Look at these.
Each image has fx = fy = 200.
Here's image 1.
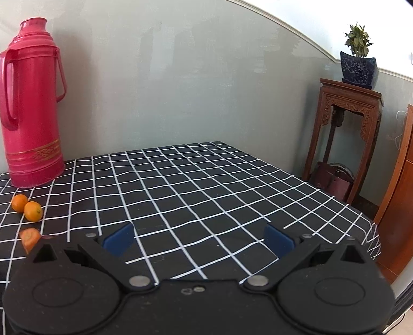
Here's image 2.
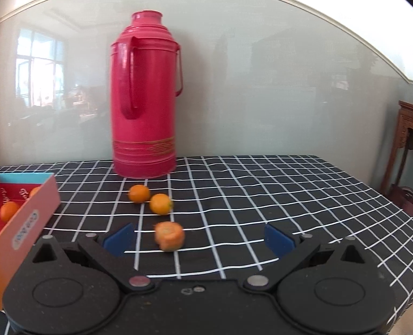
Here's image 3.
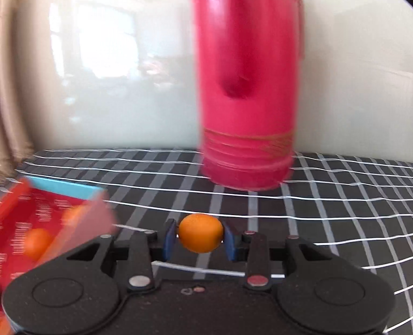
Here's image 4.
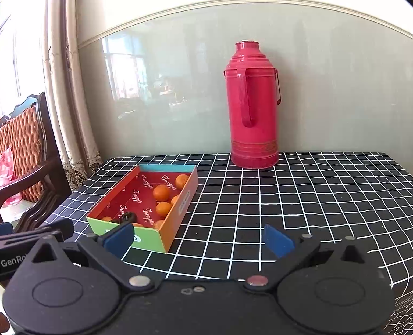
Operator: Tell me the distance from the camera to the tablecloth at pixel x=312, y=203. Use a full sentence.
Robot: From the lens, the tablecloth at pixel x=312, y=203 is about 384mm away.
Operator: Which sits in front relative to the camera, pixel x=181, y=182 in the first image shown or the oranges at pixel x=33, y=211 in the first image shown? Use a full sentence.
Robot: In the depth comparison of pixel x=181, y=182 in the first image shown and the oranges at pixel x=33, y=211 in the first image shown, the closer one is the oranges at pixel x=33, y=211 in the first image shown.
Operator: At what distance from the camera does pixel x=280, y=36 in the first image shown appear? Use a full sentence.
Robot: Pixel x=280, y=36 in the first image shown has a depth from the camera of 679mm.
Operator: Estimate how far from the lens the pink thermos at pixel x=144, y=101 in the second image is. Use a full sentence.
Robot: The pink thermos at pixel x=144, y=101 in the second image appears at a camera distance of 342mm.
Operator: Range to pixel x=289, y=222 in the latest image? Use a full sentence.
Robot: The range from the camera to pixel x=289, y=222 in the latest image is 347mm.
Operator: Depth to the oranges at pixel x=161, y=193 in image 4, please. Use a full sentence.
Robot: The oranges at pixel x=161, y=193 in image 4 sits 440mm from the camera.
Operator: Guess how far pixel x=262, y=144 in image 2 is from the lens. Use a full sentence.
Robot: Relative to the camera, pixel x=262, y=144 in image 2 sits at a depth of 592mm.
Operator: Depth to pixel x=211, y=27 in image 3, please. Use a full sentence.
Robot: The z-distance from the camera to pixel x=211, y=27 in image 3 is 172mm.
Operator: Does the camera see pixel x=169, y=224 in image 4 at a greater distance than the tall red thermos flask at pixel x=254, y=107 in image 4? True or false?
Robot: False
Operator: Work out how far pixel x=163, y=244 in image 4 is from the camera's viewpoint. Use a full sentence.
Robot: Along the camera's viewing axis, pixel x=163, y=244 in image 4 is 299mm out.
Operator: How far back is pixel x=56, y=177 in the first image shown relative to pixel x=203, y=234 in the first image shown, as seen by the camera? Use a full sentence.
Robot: How much farther pixel x=56, y=177 in the first image shown is than pixel x=203, y=234 in the first image shown from the camera: 88mm.
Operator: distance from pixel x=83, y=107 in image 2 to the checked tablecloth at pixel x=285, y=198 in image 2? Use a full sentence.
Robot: The segment joining pixel x=83, y=107 in image 2 and the checked tablecloth at pixel x=285, y=198 in image 2 has a length of 530mm.
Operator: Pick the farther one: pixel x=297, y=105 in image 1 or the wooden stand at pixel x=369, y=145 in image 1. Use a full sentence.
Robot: Seen from the camera, of pixel x=297, y=105 in image 1 and the wooden stand at pixel x=369, y=145 in image 1 the further one is pixel x=297, y=105 in image 1.
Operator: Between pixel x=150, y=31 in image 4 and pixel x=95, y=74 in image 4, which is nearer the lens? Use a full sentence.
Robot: In the depth comparison of pixel x=95, y=74 in image 4 and pixel x=150, y=31 in image 4, the closer one is pixel x=150, y=31 in image 4.
